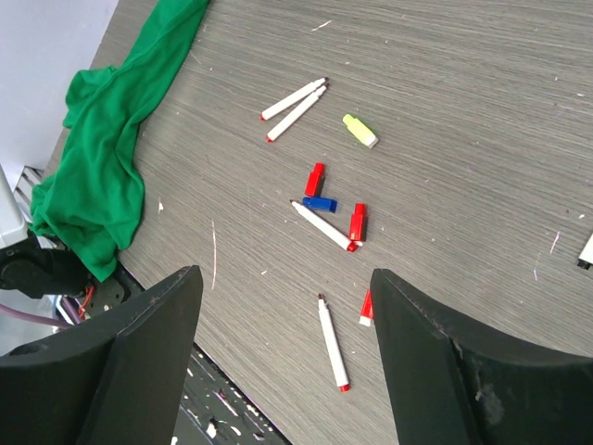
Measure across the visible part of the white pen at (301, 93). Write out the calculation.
Physical size ≈ 8.2 cm
Edges: (260, 118), (326, 78)
Apparent size = √((326 − 260)² + (118 − 78)²) = 77 px
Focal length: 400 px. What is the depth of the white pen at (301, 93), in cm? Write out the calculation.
Depth = focal length × physical size ÷ apparent size = 400 × 8.2 ÷ 77 = 42.6 cm
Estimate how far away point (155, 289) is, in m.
0.115
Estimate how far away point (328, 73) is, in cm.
41.3
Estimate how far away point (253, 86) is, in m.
0.466
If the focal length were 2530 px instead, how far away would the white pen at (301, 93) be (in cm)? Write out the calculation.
Depth = focal length × physical size ÷ apparent size = 2530 × 8.2 ÷ 77 = 269.4 cm
